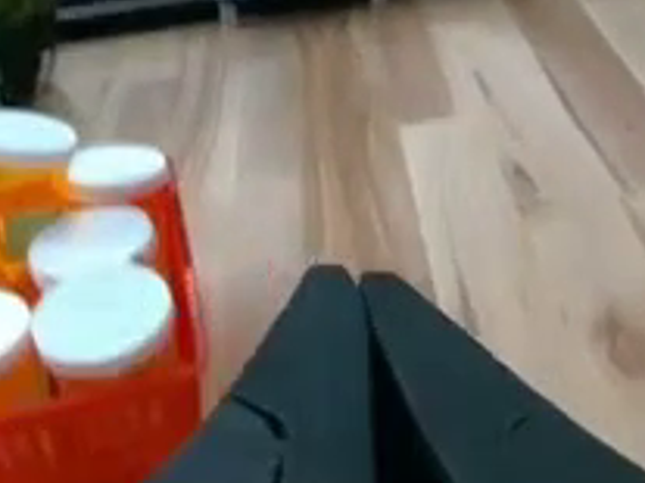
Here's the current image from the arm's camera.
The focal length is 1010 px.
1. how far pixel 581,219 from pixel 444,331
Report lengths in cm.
They're about 37.2 cm apart.
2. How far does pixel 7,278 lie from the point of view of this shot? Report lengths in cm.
It's 36.9 cm away.
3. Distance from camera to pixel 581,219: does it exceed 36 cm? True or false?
True
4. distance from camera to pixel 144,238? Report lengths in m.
Pixel 144,238 sits about 0.353 m away.
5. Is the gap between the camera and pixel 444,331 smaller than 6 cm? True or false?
False
